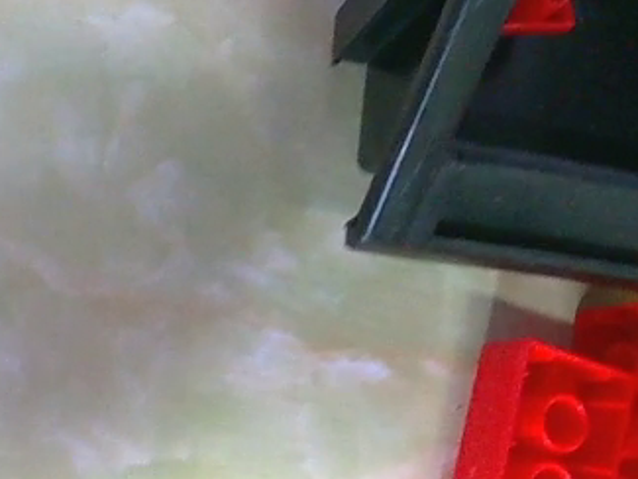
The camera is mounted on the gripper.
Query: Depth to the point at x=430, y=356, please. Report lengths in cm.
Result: 19.3 cm.
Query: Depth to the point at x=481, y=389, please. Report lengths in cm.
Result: 18.8 cm.
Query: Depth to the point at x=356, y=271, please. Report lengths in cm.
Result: 19.1 cm.
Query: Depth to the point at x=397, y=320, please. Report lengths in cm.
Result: 19.2 cm.
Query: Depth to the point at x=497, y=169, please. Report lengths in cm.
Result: 15.7 cm.
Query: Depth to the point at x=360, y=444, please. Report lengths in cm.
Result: 18.3 cm.
